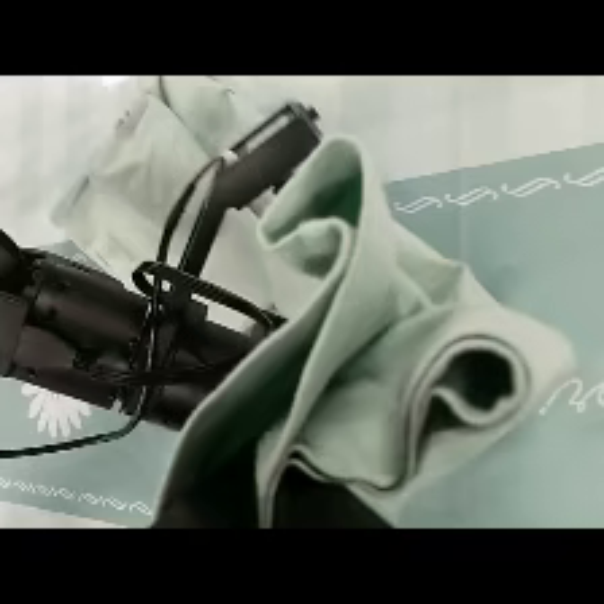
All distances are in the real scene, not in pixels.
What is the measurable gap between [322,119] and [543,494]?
0.971 ft

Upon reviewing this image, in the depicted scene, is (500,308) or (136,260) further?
(136,260)

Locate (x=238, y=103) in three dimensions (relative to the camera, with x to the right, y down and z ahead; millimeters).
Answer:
(-19, -187, 499)

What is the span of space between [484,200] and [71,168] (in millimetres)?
413

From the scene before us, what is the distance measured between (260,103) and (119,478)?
0.34 metres

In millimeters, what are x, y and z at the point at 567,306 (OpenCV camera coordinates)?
(176, -17, 356)

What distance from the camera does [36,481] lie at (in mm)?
629

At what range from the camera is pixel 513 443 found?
0.37 meters

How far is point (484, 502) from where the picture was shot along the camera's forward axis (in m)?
0.37

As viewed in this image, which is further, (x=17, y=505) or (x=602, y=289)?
(x=17, y=505)

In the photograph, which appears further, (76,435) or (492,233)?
(76,435)

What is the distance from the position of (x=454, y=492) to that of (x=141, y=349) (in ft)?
0.69

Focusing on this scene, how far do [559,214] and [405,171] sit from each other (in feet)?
0.34

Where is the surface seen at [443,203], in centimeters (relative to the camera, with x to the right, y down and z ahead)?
(11.8, -8.6, 40.3)

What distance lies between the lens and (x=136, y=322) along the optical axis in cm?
33.5

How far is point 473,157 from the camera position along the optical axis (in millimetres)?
394

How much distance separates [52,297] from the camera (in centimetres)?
33.0

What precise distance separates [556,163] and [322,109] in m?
0.17

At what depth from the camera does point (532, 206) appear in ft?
1.22

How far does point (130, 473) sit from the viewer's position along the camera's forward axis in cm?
55.0

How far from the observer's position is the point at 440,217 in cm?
40.3
